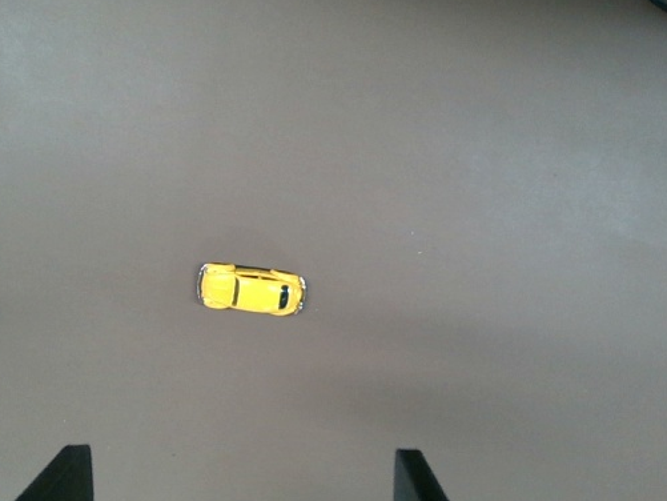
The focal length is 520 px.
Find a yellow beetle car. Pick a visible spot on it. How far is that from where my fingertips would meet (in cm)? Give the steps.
Where the fingertips would meet: pixel (247, 460), depth ≈ 16.4 cm
Yellow beetle car: pixel (249, 289), depth ≈ 52.8 cm
Ahead = object depth - fingertip depth = 52.8 - 16.4 = 36.4 cm
Right of the fingertips ≈ -2.2 cm
Down from the fingertips ≈ -4.2 cm
Total distance = √(ahead² + right² + down²) = √(36.4² + (-2.2)² + (-4.2)²) = 36.7 cm
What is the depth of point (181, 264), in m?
0.555
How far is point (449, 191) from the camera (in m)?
0.552
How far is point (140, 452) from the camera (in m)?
0.589
